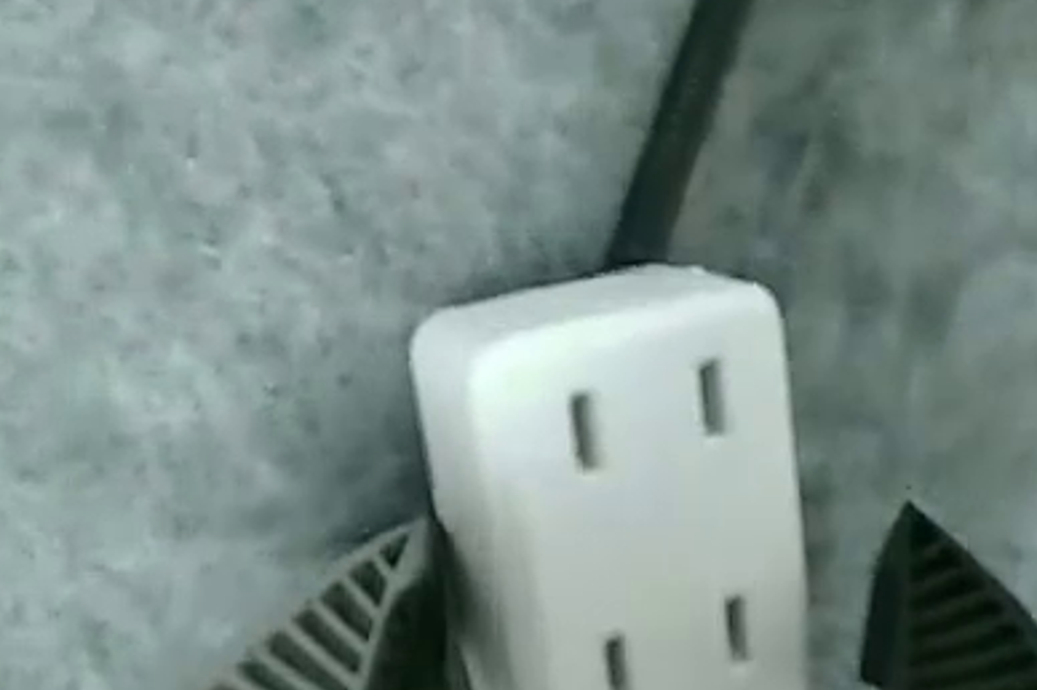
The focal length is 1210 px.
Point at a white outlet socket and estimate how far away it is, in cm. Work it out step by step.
Position in the image: (624, 552)
Endpoints: (461, 598), (800, 540)
Span in the image = √((800 − 461)² + (598 − 540)²) = 344 px
Physical span ≈ 3.7 cm
Depth = focal length × physical span ÷ span in the image = 1210 × 3.7 ÷ 344 = 13.0 cm
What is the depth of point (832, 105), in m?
0.147
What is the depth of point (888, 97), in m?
0.147
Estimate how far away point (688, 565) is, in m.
0.122
